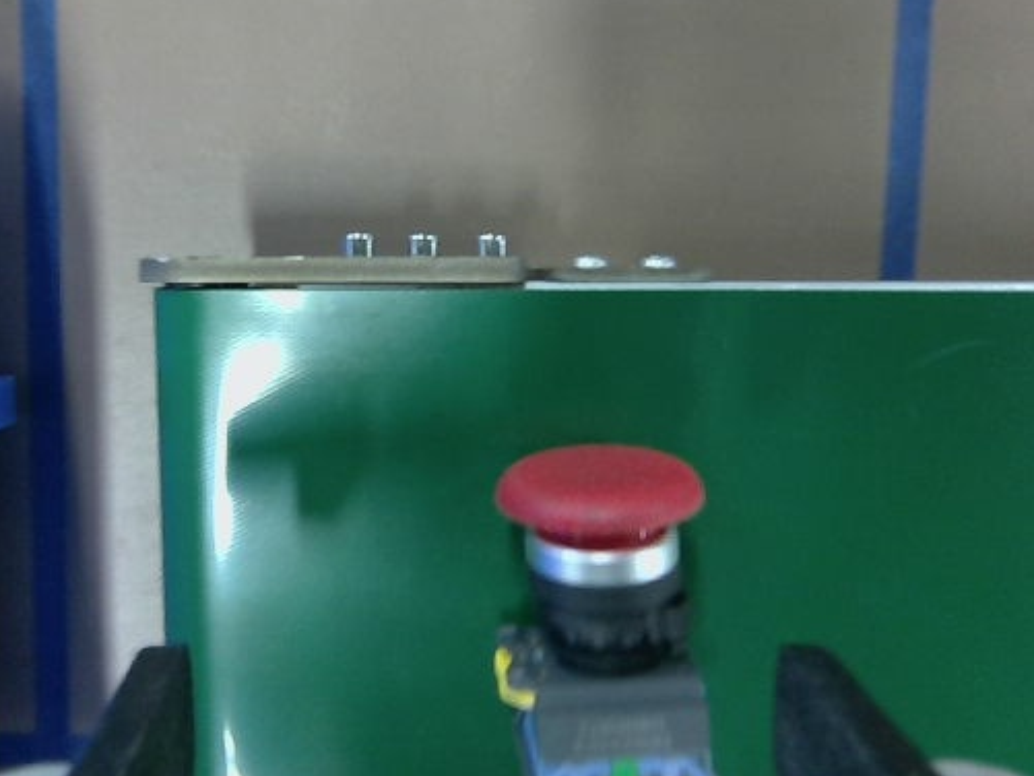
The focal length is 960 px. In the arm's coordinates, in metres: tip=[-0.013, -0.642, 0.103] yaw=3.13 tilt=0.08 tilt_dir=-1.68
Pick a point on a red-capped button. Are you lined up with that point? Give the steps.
Red-capped button: at (580, 494)
Where the gripper would land: (475, 577)
Offset right in the image ≈ 0.022 m
Offset up in the image ≈ 0.019 m
Image right, in the arm's axes = (cos(yaw), sin(yaw)) = (cos(3.13), sin(3.13)) = (-1.000, 0.012)
Image up, in the arm's axes = (-sin(yaw), cos(yaw)) = (-0.012, -1.000)
Move = offset right × image right + offset up × image up = 0.022 × (-1.000, 0.012) + 0.019 × (-0.012, -1.000) = (-0.022, -0.019) m
Target = tip + move = (-0.013, -0.642) + (-0.022, -0.019) = (-0.035, -0.661) m
Length of the move = √((-0.022)² + (-0.019)²) = 0.029 m
Lined up (within 0.02 m)? 0.029 ≥ 0.02, so no
